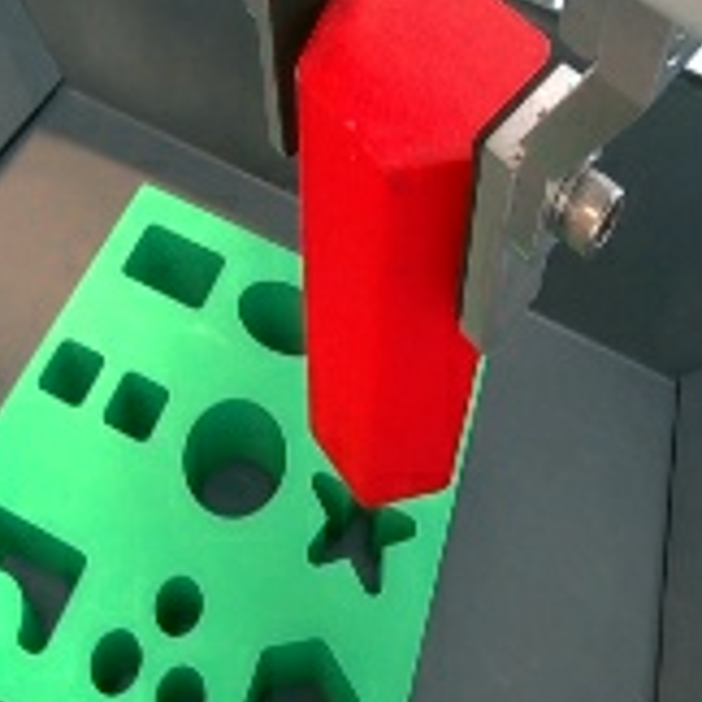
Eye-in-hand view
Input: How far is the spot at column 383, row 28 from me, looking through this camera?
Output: 0.140 m.
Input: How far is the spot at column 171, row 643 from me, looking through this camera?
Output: 0.306 m.
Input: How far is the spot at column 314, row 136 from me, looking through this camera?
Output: 0.138 m.
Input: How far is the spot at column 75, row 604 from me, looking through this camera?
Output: 0.309 m.
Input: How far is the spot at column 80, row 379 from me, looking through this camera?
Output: 0.385 m.
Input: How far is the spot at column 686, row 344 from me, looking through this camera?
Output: 0.455 m.
